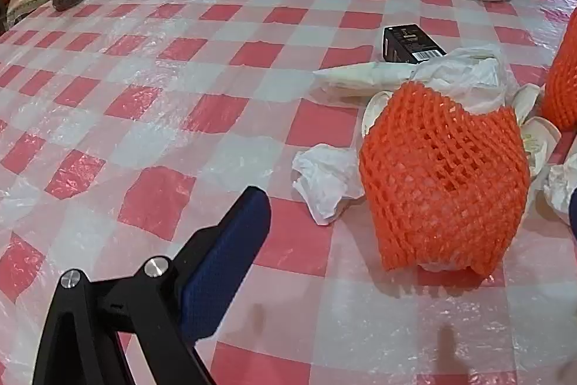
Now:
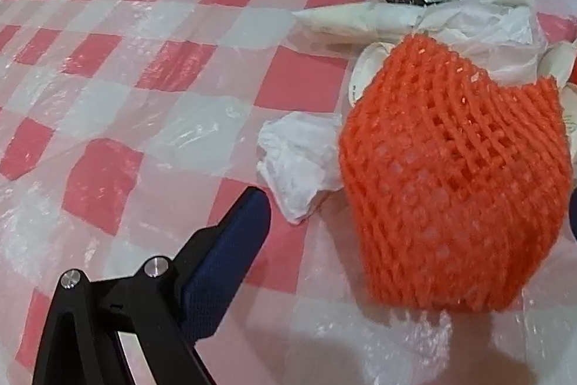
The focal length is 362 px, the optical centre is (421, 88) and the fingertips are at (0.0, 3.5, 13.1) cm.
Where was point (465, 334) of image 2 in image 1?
[458, 302]
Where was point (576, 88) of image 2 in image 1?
[543, 121]
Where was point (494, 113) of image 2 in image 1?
[467, 132]
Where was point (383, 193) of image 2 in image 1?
[391, 184]
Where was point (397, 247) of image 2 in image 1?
[403, 221]
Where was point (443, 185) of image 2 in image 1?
[432, 176]
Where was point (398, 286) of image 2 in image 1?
[404, 248]
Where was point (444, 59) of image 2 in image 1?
[430, 97]
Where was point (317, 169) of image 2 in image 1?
[341, 184]
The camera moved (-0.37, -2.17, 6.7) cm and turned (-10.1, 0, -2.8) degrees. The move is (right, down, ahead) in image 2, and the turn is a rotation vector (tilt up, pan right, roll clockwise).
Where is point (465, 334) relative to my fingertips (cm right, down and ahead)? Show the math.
Same point in image 1: (458, 302)
Lens distortion: too large to triangulate
Depth by eye ≈ 14.2 cm
Right of the camera ≈ 2.1 cm
Down from the camera ≈ 11.6 cm
From the fingertips = (right, down, depth) - fingertips = (2.1, 11.6, 14.2) - (0.0, 3.5, 13.1) = (2.1, 8.1, 1.1) cm
Between the fingers? no
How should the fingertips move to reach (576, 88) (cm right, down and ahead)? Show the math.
Same point in image 1: (543, 121)
Lens distortion: too large to triangulate
Depth by eye ≈ 24.7 cm
Right of the camera ≈ 11.3 cm
Down from the camera ≈ 0.0 cm
From the fingertips = (right, down, depth) - fingertips = (11.3, 0.0, 24.7) - (0.0, 3.5, 13.1) = (11.3, -3.5, 11.6) cm
Between the fingers? no
